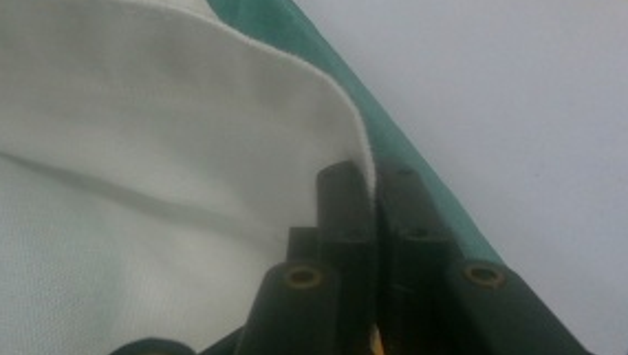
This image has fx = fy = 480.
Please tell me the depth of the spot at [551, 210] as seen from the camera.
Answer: 18.2 centimeters
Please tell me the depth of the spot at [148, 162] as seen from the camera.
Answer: 14.0 centimeters
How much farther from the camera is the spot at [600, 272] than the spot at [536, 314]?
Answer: 10.6 centimeters
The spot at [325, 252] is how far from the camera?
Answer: 7.7 centimeters
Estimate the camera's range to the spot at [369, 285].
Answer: 7.7 centimeters
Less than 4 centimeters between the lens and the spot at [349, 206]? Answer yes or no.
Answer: no
